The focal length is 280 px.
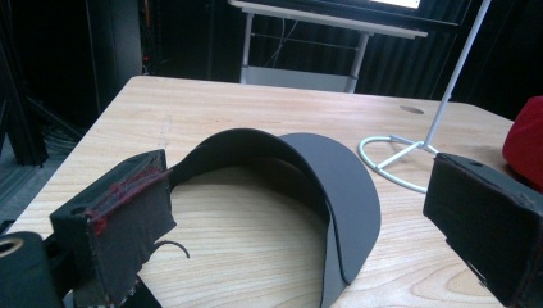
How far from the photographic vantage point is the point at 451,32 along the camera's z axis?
132.6 cm

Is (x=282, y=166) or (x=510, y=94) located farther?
(x=510, y=94)

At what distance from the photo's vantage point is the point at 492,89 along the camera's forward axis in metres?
1.43

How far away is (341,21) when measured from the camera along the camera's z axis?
122.1cm

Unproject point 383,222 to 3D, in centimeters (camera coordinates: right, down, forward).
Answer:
(9.7, 5.9, 23.9)

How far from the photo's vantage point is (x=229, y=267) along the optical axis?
17.8cm

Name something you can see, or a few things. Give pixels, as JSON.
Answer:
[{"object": "grey visor", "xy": [320, 173]}]

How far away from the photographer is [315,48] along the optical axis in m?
2.03

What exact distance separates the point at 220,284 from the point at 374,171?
219mm

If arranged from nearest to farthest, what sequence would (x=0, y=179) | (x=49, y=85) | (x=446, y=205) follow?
(x=446, y=205)
(x=0, y=179)
(x=49, y=85)

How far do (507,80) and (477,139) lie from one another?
1304 millimetres

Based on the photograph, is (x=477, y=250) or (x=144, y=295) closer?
(x=477, y=250)

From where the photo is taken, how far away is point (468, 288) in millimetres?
190

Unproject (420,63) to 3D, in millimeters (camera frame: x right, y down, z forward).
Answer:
(1277, -779, 2369)

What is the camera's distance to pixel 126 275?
6.8 cm

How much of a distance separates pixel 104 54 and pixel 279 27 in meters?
1.12

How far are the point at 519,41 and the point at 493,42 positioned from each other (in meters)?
0.13

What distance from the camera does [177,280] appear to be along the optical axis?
6.49 inches
